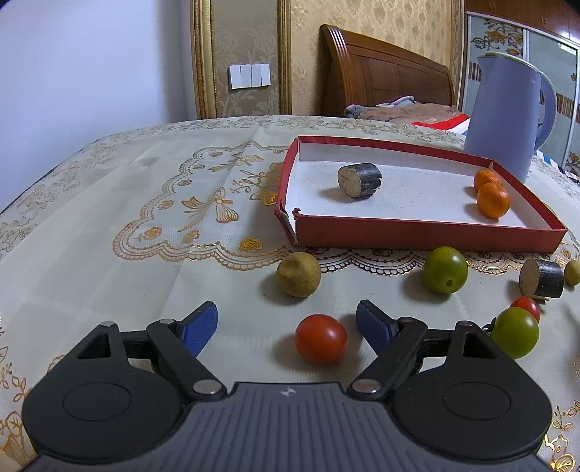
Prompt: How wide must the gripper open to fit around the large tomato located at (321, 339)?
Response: About 2.8 cm

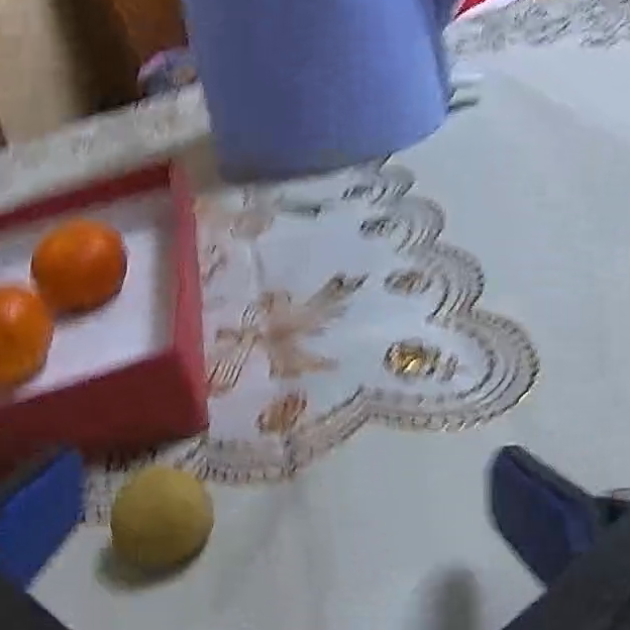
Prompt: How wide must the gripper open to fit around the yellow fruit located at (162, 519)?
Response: About 2.8 cm

